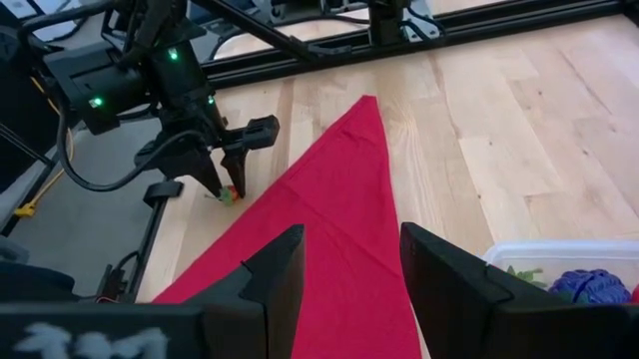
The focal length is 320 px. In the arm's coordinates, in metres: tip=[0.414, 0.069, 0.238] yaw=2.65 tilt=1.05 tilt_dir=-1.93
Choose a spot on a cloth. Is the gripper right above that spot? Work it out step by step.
Cloth: at (339, 229)
Where the gripper would land: below the picture
Offset right in the picture: about -0.044 m
Offset up in the picture: about 0.139 m
Picture right, in the arm's axes = (cos(yaw), sin(yaw)) = (cos(2.65), sin(2.65)) = (-0.882, 0.472)
Picture up, in the arm's axes = (-sin(yaw), cos(yaw)) = (-0.472, -0.882)
Move = offset right * picture right + offset up * picture up = -0.044 * (-0.882, 0.472) + 0.139 * (-0.472, -0.882) = (-0.027, -0.143) m
New position = tip + move = (0.414, 0.069) + (-0.027, -0.143) = (0.387, -0.074) m
Length of the move = sqrt((-0.027)^2 + (-0.143)^2) = 0.146 m
Lined up (within 0.02 m)? 0.146 >= 0.02, so no
